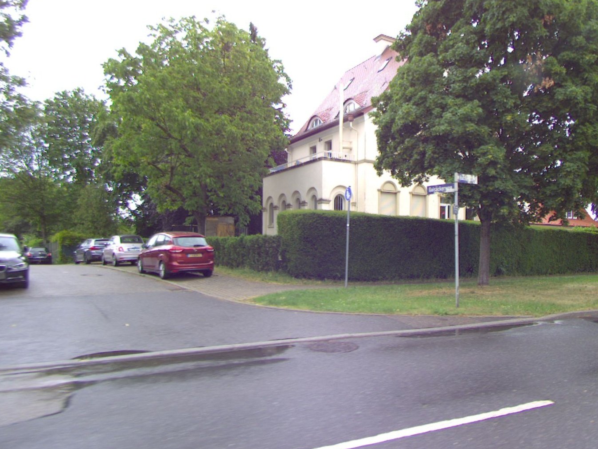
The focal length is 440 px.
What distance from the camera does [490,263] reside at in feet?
62.0

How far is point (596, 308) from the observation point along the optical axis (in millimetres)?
9549

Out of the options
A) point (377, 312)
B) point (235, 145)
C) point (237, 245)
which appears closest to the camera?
point (377, 312)

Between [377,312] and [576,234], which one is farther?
[576,234]

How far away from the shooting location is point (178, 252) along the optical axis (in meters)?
15.1

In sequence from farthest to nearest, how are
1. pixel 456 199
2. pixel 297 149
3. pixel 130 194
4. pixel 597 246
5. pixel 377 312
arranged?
pixel 130 194 > pixel 297 149 > pixel 597 246 > pixel 456 199 > pixel 377 312

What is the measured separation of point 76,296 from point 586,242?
24.9m

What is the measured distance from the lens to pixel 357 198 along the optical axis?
25587mm

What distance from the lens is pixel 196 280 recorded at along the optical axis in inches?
591

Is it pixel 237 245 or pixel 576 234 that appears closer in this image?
pixel 237 245

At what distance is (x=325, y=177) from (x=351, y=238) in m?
9.85

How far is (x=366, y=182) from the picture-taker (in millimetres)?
25407

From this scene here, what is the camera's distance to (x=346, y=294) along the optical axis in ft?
37.9

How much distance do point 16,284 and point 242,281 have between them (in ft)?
20.1

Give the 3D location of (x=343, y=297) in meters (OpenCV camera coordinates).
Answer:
(1.16, 1.80, 11.15)

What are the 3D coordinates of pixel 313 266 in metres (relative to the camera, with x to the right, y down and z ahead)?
(0.54, 1.43, 15.36)

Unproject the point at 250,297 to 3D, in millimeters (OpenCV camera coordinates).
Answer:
(-1256, 1845, 11640)

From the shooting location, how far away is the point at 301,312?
31.8 feet

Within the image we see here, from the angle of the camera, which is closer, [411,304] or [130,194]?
[411,304]

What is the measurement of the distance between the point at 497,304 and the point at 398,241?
6.68 metres

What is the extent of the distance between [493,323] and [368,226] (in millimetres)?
7856

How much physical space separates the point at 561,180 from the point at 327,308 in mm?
6495

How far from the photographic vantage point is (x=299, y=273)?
15515 millimetres
